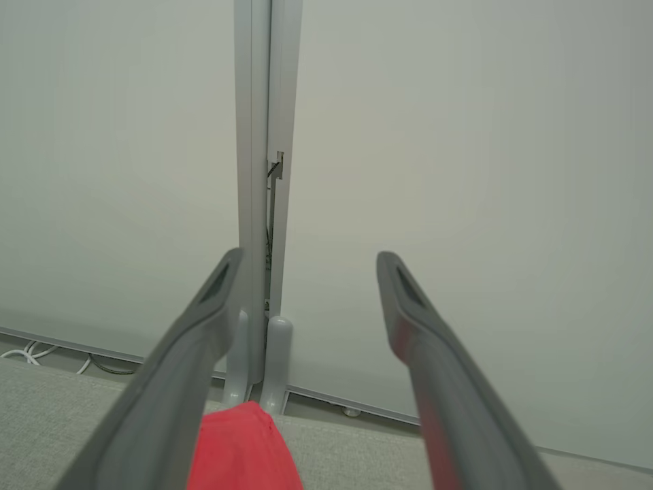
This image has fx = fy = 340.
Measured from the camera, the spot at (162, 124) is 375 mm away.
The spot at (411, 162) sits 371 mm from the camera.
From the lens, the spot at (646, 229) is about 382 mm away.
Relative to the camera, the spot at (589, 202) sits at a depth of 373 mm.
